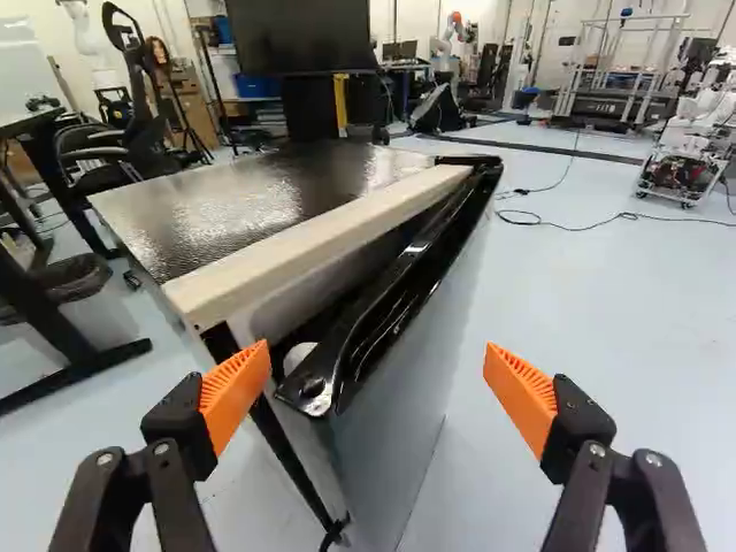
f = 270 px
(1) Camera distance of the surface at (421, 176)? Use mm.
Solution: 393
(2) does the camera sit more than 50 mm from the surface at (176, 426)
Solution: yep
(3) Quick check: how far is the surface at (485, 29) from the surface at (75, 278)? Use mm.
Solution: 9935
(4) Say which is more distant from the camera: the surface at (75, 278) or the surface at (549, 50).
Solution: surface at (549, 50)
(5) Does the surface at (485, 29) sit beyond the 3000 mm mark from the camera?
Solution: yep
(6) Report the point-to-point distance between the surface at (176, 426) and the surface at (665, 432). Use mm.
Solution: 1313
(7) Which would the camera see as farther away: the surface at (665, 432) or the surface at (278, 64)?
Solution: surface at (278, 64)
